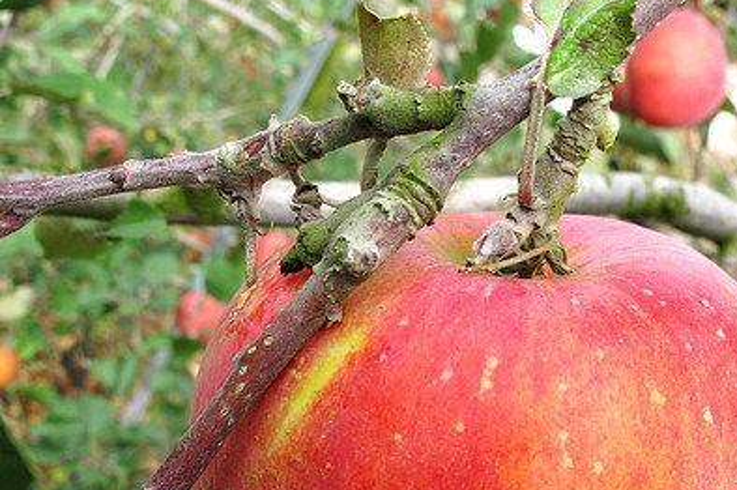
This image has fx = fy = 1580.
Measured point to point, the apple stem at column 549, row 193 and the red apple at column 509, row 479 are 5 centimeters apart.
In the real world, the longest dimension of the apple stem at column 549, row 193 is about 3 centimeters.
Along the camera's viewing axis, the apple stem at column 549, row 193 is 24 centimeters out.
